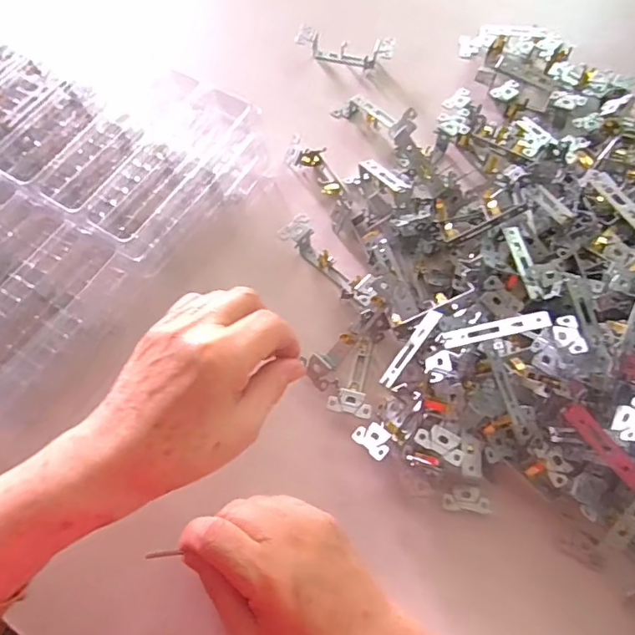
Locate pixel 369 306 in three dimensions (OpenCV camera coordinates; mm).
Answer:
(42, -9, 417)

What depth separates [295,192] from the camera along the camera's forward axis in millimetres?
504

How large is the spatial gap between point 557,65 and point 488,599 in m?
0.518

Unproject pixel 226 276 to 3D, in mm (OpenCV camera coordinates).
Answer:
(-82, -37, 467)

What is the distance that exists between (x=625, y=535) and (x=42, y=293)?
0.445 metres

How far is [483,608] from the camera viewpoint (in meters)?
0.349

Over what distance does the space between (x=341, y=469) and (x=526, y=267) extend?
21.3 cm

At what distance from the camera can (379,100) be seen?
54.5cm

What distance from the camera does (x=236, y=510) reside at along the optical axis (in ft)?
1.078

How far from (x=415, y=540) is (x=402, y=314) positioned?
16.6 centimetres

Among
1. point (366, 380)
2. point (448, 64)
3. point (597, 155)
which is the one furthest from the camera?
point (448, 64)

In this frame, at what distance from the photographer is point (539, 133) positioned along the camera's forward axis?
500mm

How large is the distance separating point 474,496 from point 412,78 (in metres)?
0.445

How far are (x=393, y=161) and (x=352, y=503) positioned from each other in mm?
330

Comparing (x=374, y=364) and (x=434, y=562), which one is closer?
(x=434, y=562)

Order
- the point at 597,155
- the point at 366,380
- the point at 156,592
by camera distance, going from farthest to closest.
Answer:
the point at 597,155, the point at 366,380, the point at 156,592

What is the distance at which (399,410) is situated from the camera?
0.388m

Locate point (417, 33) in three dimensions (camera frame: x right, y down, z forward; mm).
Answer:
(117, -333, 607)

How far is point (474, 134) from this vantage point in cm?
50.4

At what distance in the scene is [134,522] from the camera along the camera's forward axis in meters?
0.362

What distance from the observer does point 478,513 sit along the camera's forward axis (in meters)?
0.364

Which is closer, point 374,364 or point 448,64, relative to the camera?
point 374,364

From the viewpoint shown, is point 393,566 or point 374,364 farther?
point 374,364
